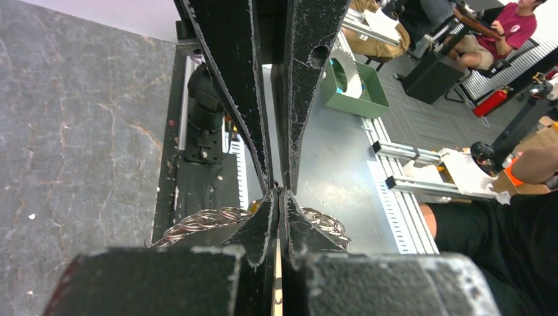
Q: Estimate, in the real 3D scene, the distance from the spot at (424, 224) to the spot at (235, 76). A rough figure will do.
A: 0.72 meters
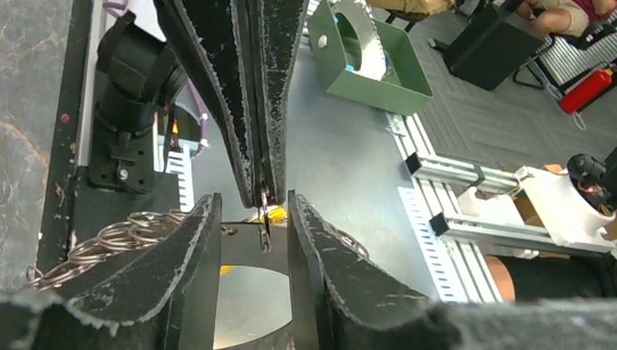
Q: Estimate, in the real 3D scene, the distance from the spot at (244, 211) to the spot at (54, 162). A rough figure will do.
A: 0.22 meters
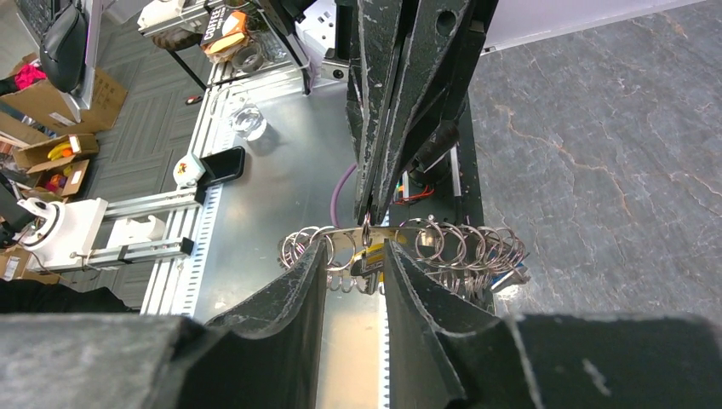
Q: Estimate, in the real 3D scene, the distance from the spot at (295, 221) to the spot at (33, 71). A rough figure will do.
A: 2.74 meters
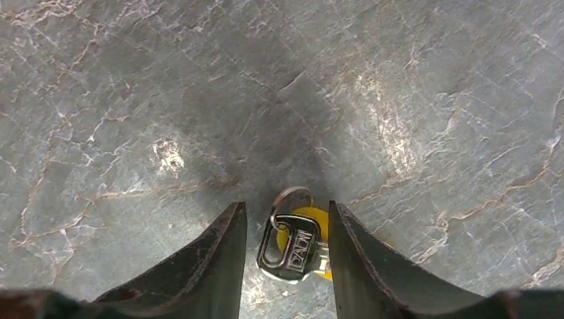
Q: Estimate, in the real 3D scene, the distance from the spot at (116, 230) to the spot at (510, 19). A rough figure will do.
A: 0.16 meters
